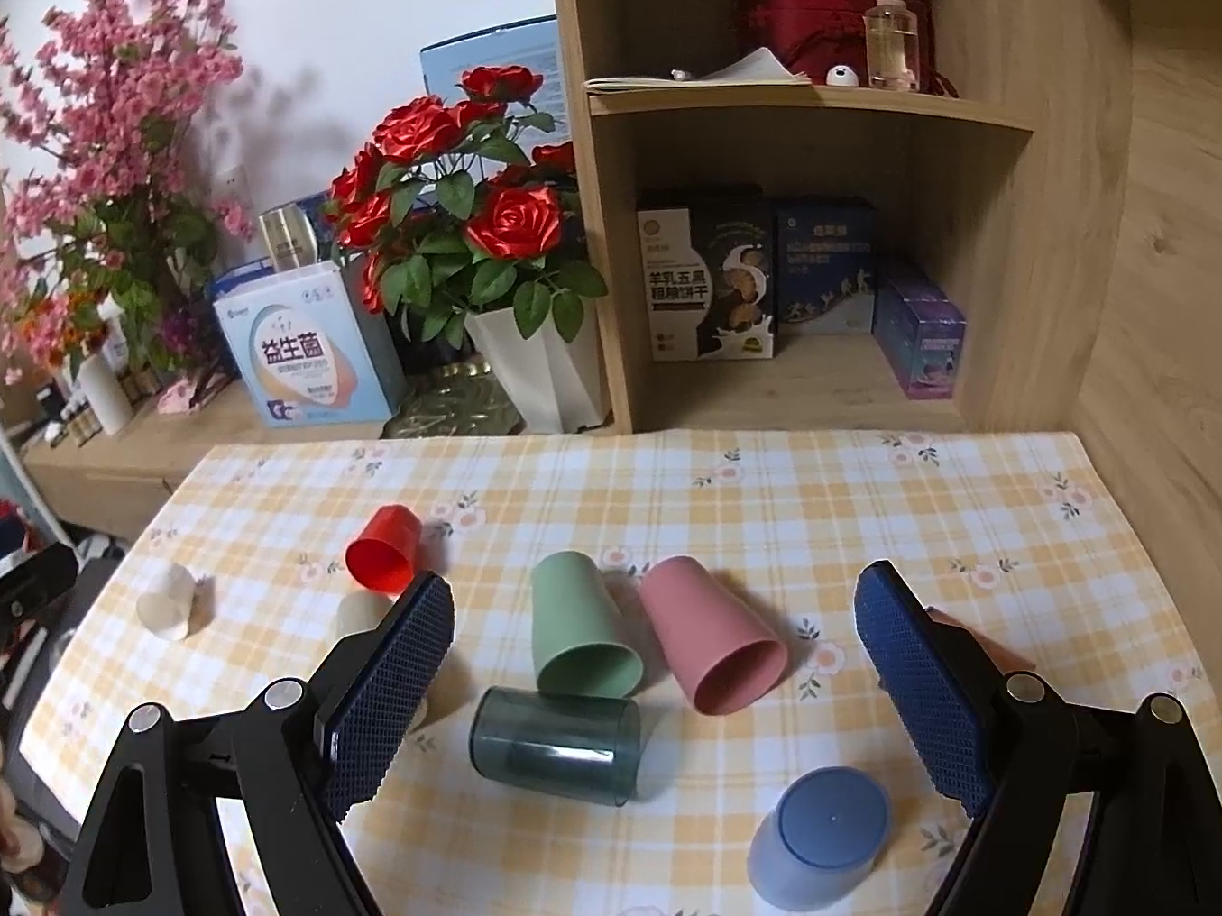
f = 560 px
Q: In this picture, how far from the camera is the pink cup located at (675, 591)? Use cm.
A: 36.5 cm
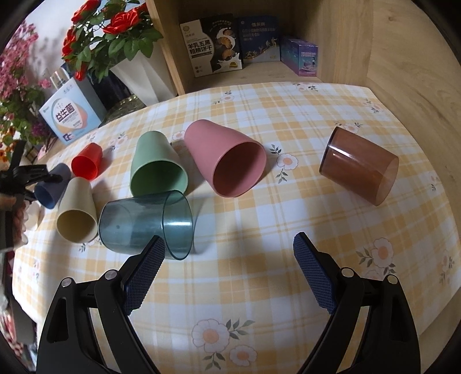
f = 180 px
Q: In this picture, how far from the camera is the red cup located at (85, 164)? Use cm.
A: 28.9 cm
